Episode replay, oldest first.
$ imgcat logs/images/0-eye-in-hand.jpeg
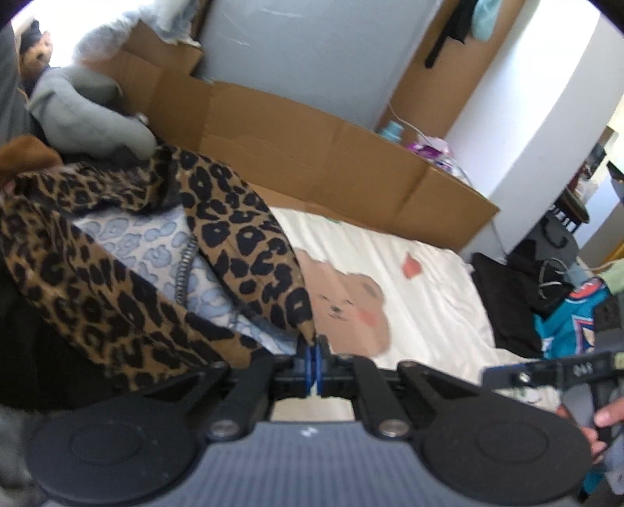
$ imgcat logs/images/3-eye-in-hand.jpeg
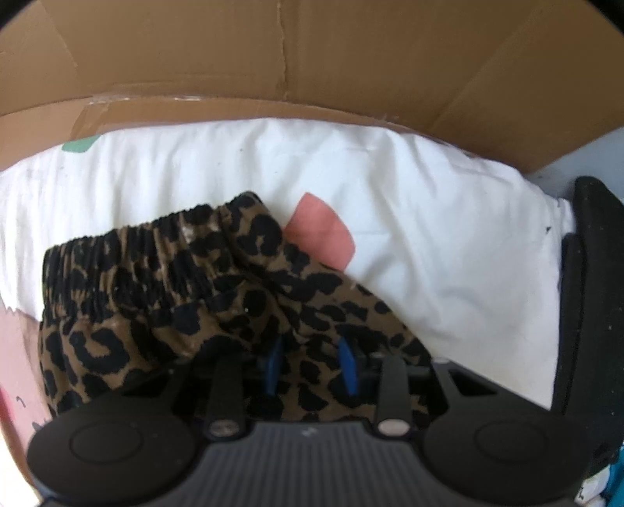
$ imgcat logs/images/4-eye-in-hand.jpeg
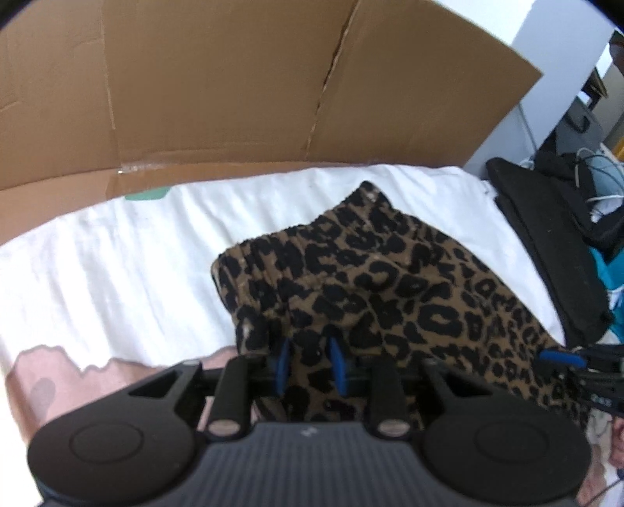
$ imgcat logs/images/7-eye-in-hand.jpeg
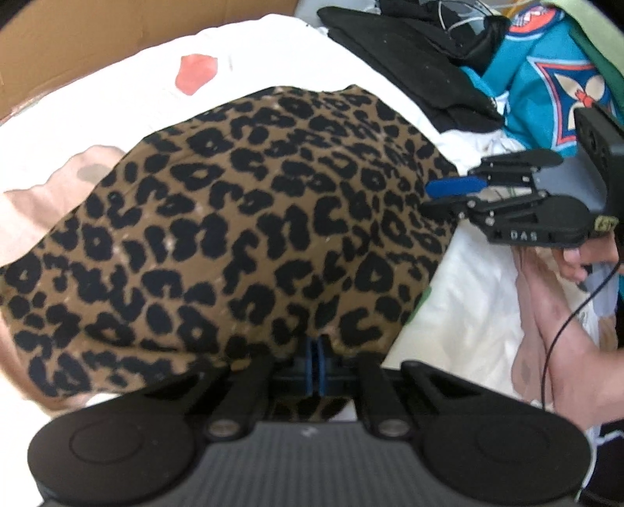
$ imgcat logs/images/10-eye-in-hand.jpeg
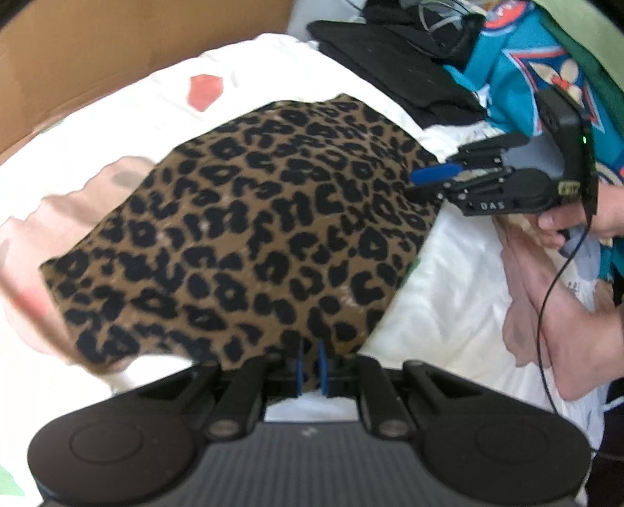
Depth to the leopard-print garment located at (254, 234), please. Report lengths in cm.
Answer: 18.2 cm.
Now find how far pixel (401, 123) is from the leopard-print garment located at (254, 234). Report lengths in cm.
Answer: 27.4 cm.
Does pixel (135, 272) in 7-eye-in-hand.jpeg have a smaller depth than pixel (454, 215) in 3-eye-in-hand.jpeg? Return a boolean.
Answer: True
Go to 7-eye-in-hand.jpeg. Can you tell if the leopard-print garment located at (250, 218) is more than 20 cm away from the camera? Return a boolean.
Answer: False
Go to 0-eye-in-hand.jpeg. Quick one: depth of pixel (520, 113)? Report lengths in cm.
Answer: 52.1 cm.
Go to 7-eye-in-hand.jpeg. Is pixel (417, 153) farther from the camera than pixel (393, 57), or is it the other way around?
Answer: Pixel (393, 57).
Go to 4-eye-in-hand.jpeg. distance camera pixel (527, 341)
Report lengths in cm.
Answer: 21.1 cm.
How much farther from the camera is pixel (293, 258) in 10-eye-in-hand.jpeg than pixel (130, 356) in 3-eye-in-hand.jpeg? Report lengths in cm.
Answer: 8.3 cm.
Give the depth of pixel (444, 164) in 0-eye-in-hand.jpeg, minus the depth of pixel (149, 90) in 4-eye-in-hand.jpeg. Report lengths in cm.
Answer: 45.2 cm.
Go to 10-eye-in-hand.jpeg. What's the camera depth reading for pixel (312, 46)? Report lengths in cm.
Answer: 39.5 cm.
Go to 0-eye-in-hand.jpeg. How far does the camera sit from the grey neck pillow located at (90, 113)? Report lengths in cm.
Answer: 30.1 cm.
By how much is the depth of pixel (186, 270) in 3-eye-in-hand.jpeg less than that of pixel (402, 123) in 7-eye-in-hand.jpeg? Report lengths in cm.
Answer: 11.7 cm.
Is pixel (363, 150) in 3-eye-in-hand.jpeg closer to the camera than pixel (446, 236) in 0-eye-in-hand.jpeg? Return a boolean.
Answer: True
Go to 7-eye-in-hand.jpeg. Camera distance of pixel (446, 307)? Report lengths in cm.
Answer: 19.7 cm.
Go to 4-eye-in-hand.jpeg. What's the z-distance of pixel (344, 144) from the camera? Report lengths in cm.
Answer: 29.0 cm.
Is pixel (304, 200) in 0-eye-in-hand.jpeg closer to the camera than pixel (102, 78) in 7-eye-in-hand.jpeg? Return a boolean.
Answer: False
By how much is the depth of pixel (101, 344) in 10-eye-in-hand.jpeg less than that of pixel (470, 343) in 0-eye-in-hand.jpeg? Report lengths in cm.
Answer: 39.5 cm.
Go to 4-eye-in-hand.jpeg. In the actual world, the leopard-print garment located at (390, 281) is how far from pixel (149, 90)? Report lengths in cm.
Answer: 27.0 cm.
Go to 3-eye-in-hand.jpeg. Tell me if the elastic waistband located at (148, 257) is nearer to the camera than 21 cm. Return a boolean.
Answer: True
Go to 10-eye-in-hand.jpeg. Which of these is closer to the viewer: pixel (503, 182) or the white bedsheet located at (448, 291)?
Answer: Pixel (503, 182).
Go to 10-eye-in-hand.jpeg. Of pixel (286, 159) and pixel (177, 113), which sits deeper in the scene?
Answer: Pixel (177, 113).
